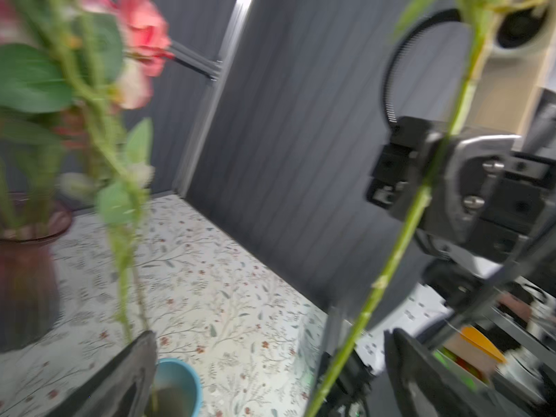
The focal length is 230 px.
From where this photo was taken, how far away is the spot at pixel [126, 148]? 164 mm
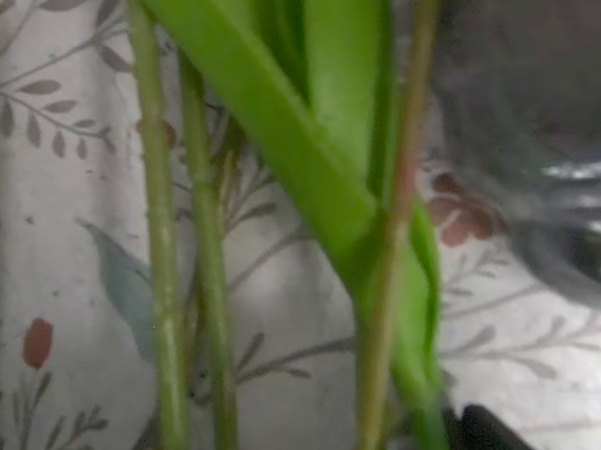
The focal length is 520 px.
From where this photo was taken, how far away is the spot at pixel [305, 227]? 109 mm
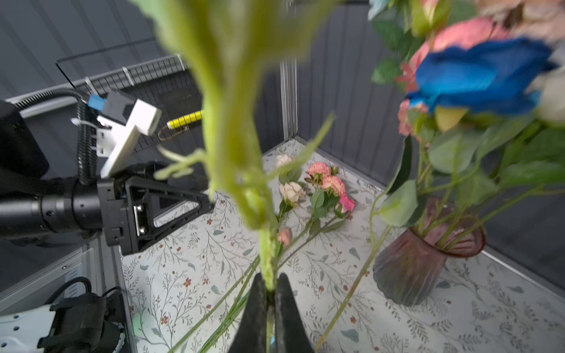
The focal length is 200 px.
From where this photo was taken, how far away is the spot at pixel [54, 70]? 408 mm
